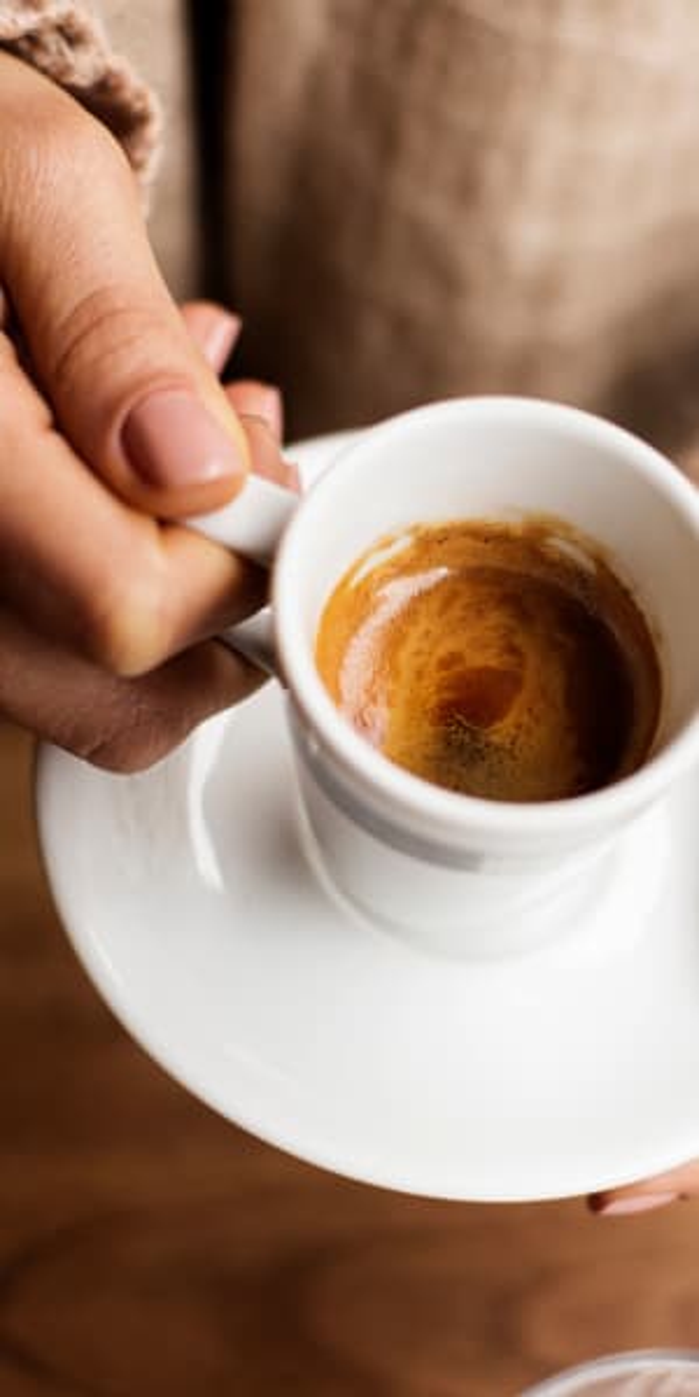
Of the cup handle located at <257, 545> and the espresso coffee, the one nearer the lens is the cup handle.
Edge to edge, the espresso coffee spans 5.2 centimeters.
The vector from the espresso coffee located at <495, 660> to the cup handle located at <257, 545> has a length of 6.8 centimeters.
